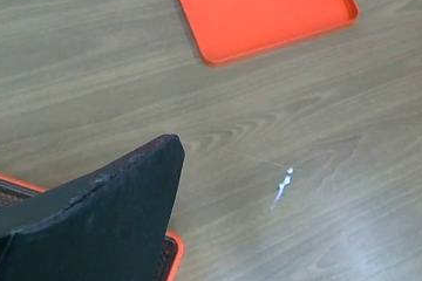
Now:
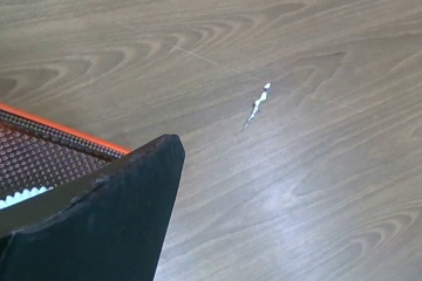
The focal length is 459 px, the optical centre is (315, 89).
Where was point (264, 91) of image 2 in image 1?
[287, 176]
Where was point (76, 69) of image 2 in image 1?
hidden
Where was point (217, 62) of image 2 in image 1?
[246, 154]
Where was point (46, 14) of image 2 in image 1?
[113, 129]
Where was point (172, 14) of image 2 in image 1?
[208, 118]
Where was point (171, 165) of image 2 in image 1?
on the gripper
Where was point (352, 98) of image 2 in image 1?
[370, 176]
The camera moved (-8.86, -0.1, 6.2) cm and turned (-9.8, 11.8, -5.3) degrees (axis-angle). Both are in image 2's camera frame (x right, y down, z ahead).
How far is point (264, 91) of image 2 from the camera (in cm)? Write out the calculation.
In image 1: (287, 176)
Lens distortion: small
With the camera's turn undone = (287, 176) rotated by (9.8, -11.8, 5.3) degrees = (186, 91)
Shift in x = 186 - 264 = -78 px
Pixels from centre = 186 - 315 = -129 px
Depth = (focal length * move right - pixels from centre * move ahead) / shift = (459 * (-8.86) - (-129) * 6.2) / (-78) = (-4066.74 - (-799.8)) / (-78) = -3266.94 / (-78) = 41.9 cm
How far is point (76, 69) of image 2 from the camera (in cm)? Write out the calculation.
In image 1: hidden, so can't triangulate
Depth ~ 35.0 cm
